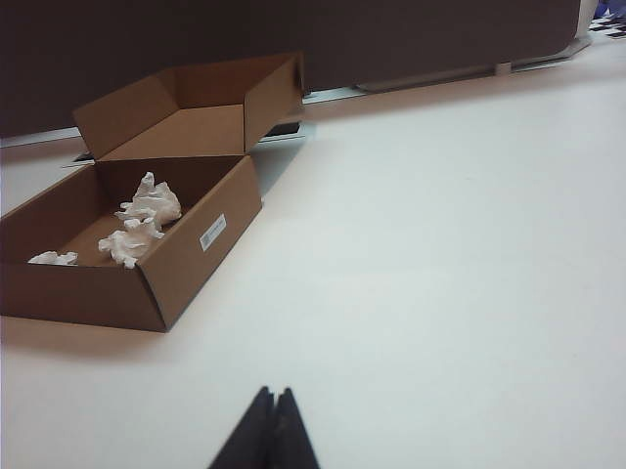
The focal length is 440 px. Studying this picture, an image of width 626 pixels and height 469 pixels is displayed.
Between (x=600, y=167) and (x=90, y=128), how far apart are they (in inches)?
20.99

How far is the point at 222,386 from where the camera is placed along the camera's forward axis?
11.05 inches

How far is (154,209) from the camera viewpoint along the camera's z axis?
45.9 cm

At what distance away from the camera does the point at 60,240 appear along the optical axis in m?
0.470

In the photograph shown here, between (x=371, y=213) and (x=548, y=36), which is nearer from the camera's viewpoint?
(x=371, y=213)

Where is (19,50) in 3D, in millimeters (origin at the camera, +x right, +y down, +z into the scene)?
(-500, -305, 740)

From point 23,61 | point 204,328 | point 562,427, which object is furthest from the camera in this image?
point 23,61

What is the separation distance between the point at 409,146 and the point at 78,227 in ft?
1.278

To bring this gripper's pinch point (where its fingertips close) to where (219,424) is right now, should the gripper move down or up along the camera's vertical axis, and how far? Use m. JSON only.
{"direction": "down", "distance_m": 0.074}

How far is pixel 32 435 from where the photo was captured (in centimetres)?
27.3

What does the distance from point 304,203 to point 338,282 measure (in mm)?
142

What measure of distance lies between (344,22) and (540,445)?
620 mm

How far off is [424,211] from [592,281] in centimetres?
15.0

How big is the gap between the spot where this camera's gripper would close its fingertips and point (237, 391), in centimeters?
19.4

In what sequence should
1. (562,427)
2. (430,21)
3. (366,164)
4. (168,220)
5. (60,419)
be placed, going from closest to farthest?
(562,427)
(60,419)
(168,220)
(366,164)
(430,21)

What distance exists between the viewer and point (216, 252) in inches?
15.29

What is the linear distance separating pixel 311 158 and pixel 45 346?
0.347m

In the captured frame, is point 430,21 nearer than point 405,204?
No

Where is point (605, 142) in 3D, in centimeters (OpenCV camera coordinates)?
(29.8, -9.5, 46.4)

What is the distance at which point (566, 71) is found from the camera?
0.666 meters

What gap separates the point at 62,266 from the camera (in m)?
0.322

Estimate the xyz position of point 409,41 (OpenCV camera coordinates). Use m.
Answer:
(0.138, -0.292, 0.680)

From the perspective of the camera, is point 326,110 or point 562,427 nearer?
point 562,427

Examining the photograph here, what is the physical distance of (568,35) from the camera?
2.178 ft

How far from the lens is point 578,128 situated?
0.499 meters

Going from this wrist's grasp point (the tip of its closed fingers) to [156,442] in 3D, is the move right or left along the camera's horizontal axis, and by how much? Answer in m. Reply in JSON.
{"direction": "left", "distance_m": 0.083}

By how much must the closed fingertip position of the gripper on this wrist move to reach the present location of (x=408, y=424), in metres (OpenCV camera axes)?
(0.057, 0.065, 0.142)
